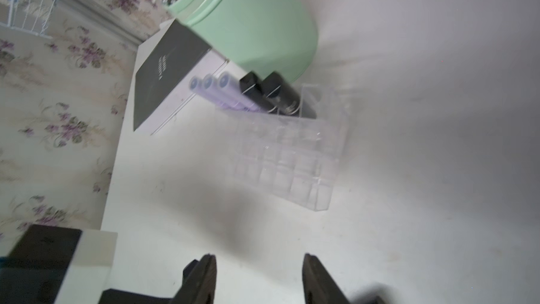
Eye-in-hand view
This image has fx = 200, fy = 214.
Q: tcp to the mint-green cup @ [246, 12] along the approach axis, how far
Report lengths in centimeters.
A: 14.7
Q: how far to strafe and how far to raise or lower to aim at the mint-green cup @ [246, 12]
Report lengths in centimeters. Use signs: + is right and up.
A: (-1.0, +11.1)
